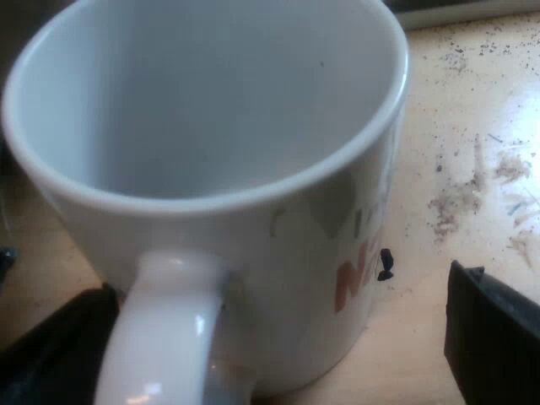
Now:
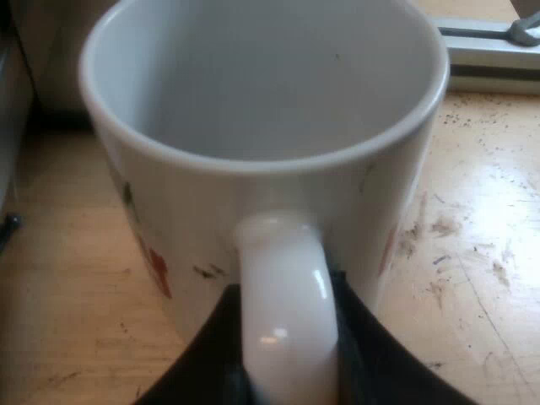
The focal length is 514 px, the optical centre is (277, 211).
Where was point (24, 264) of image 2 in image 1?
[25, 304]
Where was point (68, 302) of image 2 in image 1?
hidden
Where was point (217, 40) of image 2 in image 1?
out of view
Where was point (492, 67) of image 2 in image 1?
out of view
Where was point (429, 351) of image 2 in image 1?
hidden
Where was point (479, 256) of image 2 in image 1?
out of view
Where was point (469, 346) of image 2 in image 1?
out of view
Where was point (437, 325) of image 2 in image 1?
[530, 286]
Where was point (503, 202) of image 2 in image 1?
out of view
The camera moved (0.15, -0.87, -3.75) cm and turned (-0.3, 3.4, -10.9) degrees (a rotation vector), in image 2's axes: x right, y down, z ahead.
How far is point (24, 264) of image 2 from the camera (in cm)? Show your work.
In image 1: (25, 304)
Lens distortion: small
With the camera's turn undone = (25, 304) rotated by (0.3, -3.4, 10.9) degrees = (-27, 250)
Shift in x = -27 − 24 = -51 px
Pixels from centre = -27 − 277 = -304 px
Depth = (focal length × move right − pixels from centre × move ahead) ÷ shift = (514 × 0.15 − (-304) × (-3.75)) ÷ (-51) = (77.1 − 1140) ÷ (-51) = -1062.9 ÷ (-51) = 20.8 cm
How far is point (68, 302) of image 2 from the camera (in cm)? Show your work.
In image 1: hidden, so can't triangulate
Depth ≈ 20.2 cm
